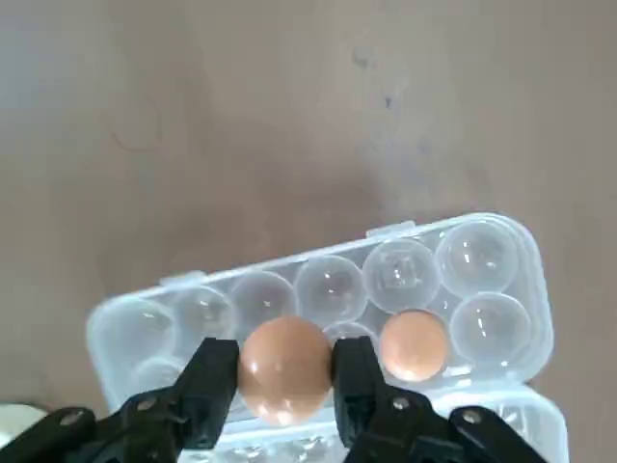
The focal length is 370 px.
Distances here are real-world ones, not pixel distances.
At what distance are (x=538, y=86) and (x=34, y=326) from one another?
0.429 m

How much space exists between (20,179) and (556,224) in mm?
405

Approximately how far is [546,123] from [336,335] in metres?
0.198

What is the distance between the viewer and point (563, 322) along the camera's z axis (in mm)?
259

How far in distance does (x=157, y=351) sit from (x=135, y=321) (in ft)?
0.093

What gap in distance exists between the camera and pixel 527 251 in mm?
221

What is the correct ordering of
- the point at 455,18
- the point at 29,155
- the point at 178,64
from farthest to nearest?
1. the point at 29,155
2. the point at 178,64
3. the point at 455,18

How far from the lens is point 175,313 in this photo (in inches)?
10.75

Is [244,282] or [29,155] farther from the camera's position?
[29,155]

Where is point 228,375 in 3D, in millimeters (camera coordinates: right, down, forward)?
(-27, 45, 118)

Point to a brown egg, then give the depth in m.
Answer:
(284, 364), 0.125 m

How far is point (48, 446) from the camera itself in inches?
3.21

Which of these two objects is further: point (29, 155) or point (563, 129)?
point (29, 155)

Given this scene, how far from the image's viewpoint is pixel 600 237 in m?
0.248

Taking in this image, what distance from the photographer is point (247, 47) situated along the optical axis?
0.856 ft

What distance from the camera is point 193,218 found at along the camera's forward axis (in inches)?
11.17

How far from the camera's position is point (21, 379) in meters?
0.324

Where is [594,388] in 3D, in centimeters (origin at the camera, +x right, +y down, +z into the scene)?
(20.0, 10.8, 26.2)
